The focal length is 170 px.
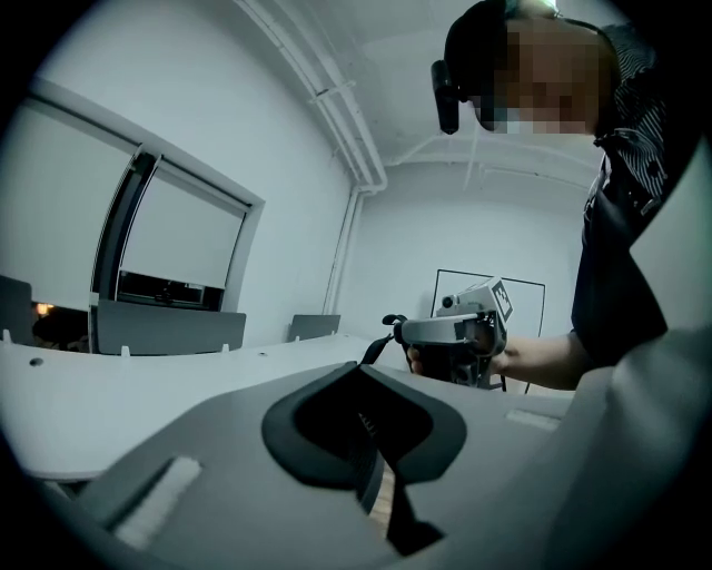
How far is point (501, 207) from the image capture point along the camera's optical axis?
1.701 metres

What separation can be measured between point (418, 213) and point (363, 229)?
0.810 m

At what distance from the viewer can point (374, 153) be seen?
1573mm

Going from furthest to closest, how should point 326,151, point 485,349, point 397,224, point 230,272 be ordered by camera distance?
point 397,224
point 326,151
point 230,272
point 485,349

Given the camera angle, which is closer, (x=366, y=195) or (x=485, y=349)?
(x=485, y=349)

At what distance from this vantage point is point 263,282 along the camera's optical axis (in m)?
1.133

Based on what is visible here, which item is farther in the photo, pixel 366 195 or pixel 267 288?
pixel 366 195

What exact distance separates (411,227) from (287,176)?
1.600 m

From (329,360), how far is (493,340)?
47.36 inches

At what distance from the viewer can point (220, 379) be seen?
0.581 m

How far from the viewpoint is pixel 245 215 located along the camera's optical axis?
1.110 metres

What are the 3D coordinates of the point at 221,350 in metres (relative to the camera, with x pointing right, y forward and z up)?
(-0.804, 0.819, -0.417)

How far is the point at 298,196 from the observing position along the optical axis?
1.326m

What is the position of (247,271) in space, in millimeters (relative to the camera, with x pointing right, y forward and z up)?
(-714, 1007, 69)

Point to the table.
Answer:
(132, 401)

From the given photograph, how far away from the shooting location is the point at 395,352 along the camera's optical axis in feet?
6.379

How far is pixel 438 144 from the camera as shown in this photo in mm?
1852

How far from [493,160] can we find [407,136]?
121.9 centimetres
